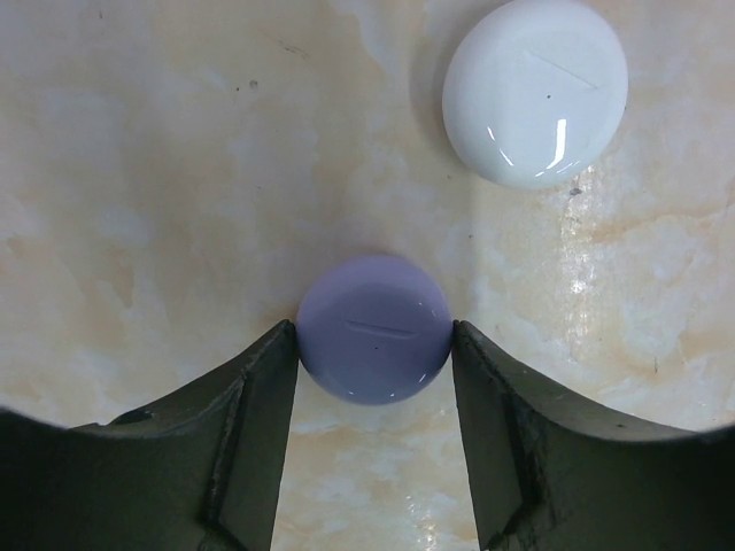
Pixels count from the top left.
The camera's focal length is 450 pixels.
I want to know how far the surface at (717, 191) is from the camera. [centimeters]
14.6 cm from the camera.
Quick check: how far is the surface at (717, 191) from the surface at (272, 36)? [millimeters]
148 mm
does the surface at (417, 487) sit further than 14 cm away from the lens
yes
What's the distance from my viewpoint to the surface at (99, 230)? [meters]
Maybe 0.141 m.
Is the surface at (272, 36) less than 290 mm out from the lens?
yes
